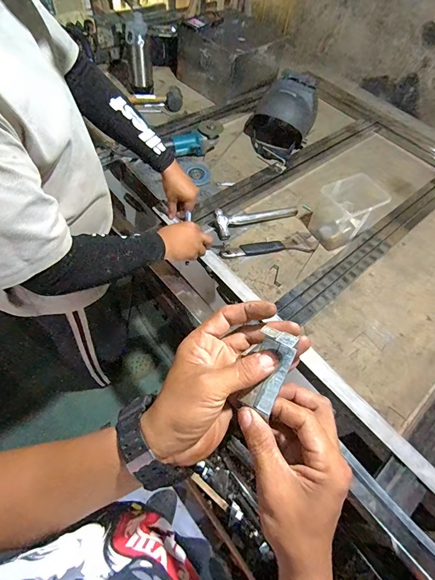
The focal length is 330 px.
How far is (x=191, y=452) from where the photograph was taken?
0.901 feet

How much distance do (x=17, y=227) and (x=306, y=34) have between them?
239.0 centimetres

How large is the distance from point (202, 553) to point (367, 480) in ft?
1.04

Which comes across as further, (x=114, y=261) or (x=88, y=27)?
(x=88, y=27)

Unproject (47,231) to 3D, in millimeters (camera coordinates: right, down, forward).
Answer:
(-232, -80, 448)

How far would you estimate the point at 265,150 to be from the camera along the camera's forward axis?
3.763 feet

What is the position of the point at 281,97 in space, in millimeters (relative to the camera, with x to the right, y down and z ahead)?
(211, -636, 1079)

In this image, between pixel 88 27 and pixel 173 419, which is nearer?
pixel 173 419

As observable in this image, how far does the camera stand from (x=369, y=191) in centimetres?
93.4

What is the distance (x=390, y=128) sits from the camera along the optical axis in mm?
1302

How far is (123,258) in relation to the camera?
586 mm

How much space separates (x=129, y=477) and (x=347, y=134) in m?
1.38

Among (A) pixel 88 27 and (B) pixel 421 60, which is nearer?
(A) pixel 88 27

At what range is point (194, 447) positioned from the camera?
275 mm

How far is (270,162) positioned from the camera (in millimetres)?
1156

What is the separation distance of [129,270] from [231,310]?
37.6cm

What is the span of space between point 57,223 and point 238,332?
321 millimetres

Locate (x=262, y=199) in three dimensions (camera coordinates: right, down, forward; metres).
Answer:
(0.145, -0.287, 1.044)

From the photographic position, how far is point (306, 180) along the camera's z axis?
111.7 centimetres

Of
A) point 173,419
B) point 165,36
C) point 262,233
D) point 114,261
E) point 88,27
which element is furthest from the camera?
point 165,36

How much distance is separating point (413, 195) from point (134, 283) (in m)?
0.98

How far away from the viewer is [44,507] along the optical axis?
0.28 meters

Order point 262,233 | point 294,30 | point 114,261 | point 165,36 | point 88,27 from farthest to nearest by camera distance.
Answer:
1. point 294,30
2. point 165,36
3. point 88,27
4. point 262,233
5. point 114,261
